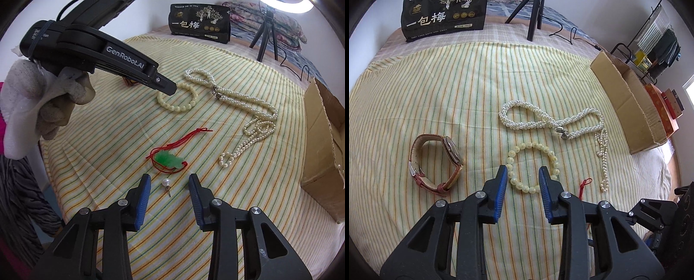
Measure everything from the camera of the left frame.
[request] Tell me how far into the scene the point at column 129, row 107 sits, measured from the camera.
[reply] roughly 7.2in
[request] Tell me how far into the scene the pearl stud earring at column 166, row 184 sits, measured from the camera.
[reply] roughly 4.7in
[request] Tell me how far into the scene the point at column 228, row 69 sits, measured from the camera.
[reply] roughly 8.7in
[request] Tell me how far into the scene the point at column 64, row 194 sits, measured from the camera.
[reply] roughly 4.6in
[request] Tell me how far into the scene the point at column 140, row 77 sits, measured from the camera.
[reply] roughly 3.5in
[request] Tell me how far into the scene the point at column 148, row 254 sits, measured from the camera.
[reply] roughly 3.4in
